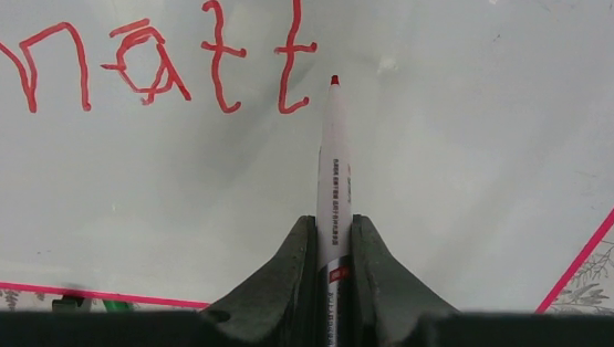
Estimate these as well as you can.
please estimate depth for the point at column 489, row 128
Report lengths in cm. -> 21.3 cm
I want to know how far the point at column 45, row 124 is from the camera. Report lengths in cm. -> 22.3 cm
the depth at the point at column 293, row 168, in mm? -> 233 mm
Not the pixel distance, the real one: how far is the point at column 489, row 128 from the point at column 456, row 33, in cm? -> 5.1 cm
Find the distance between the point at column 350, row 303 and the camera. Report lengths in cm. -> 11.0 cm
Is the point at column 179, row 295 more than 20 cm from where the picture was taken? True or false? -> true
